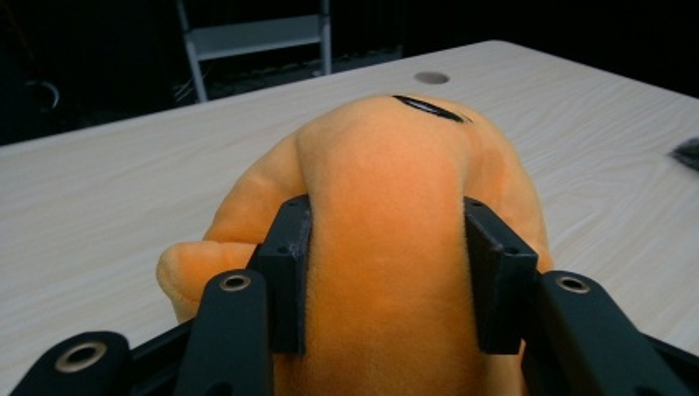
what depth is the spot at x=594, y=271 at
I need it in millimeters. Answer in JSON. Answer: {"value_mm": 244}
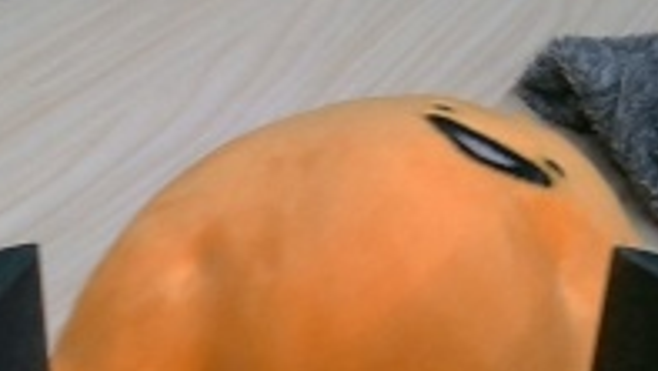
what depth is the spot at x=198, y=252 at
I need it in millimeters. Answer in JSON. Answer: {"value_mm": 111}
